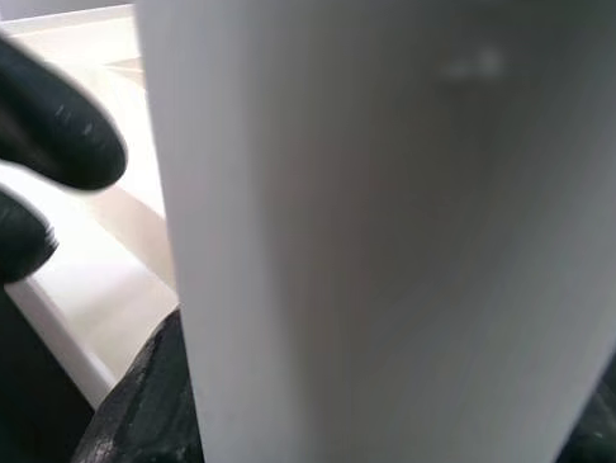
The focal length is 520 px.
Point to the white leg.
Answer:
[389, 253]

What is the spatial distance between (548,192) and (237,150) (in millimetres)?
30

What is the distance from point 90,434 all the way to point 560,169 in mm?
58

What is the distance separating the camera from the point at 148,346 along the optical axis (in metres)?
0.067

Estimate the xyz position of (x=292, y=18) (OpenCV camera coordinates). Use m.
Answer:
(-0.001, -0.018, 0.043)

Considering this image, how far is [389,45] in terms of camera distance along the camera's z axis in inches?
1.70

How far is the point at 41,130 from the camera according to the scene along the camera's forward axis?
10.5cm

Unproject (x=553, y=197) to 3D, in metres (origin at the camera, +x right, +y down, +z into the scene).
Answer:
(0.023, -0.003, 0.050)

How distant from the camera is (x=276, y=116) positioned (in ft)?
0.154

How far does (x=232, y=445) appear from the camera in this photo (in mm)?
57

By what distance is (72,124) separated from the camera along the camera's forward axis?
0.349 ft

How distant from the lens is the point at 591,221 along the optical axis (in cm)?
5.2

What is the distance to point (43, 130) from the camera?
4.15 inches
